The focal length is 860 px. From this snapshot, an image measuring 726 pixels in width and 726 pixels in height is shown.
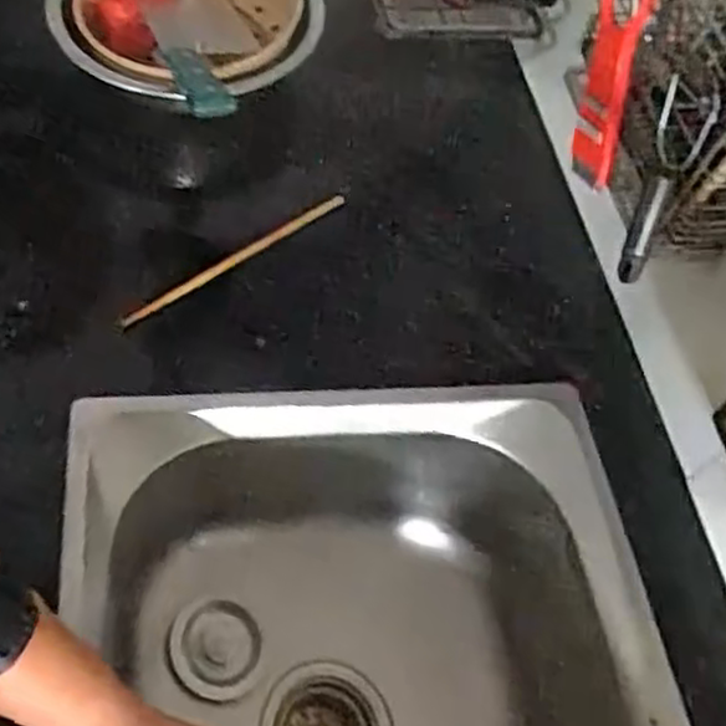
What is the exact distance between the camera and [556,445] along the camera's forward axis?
696 mm

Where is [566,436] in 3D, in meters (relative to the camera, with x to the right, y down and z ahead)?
(0.153, 0.054, 0.696)

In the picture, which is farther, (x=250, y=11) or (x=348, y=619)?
(x=250, y=11)

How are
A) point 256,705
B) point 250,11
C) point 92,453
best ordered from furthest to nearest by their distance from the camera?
point 250,11, point 256,705, point 92,453

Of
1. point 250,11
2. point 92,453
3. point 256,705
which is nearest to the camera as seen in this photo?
point 92,453

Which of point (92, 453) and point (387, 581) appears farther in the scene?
point (387, 581)

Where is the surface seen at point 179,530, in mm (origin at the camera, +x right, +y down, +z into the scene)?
(-162, 146, 762)

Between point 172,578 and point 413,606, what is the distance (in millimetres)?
207

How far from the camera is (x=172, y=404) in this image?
646mm

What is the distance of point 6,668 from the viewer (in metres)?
0.397

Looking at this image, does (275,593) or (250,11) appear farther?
(250,11)

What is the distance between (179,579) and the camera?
0.759 meters

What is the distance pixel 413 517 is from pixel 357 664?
132mm

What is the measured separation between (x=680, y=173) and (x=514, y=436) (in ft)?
0.779

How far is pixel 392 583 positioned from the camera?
2.535 ft

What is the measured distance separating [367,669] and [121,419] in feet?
1.015

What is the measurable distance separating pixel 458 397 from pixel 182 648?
315mm

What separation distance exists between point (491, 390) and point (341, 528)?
18.4cm

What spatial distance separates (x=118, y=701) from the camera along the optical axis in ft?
1.438

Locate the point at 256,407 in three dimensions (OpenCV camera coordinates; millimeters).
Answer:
(-82, 33, 658)

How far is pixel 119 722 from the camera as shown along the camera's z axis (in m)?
0.433

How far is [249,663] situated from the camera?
0.755 meters

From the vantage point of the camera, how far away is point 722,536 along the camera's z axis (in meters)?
0.667
